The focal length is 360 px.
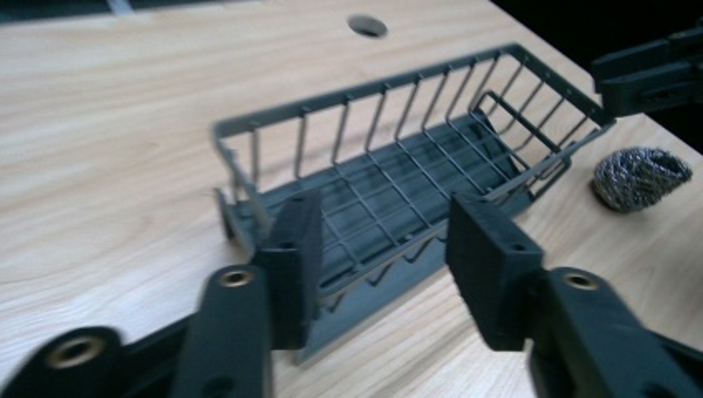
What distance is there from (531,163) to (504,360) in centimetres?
19.8

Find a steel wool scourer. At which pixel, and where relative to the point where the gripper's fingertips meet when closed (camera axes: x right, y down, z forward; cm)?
(639, 176), offset (24.0, -2.7, 19.6)

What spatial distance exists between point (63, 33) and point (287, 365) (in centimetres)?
34.8

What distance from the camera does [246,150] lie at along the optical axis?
0.29 m

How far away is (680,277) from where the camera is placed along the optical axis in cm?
30.7

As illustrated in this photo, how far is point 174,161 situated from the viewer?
10.45 inches

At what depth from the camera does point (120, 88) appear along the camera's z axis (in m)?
0.30

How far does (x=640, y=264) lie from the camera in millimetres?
305

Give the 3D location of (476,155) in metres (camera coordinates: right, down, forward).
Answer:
(0.102, -0.036, 0.292)

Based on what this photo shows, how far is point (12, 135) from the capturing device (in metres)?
0.25

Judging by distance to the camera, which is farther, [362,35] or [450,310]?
[362,35]

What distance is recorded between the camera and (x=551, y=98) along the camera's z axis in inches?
16.82

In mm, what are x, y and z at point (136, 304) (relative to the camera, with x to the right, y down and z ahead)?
(-123, 60, 204)

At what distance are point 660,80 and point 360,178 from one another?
7.38 inches

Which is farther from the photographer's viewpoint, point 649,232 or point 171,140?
point 649,232

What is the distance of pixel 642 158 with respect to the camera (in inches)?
12.25

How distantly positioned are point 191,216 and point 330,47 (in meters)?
0.25

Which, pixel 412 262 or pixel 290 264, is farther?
pixel 412 262
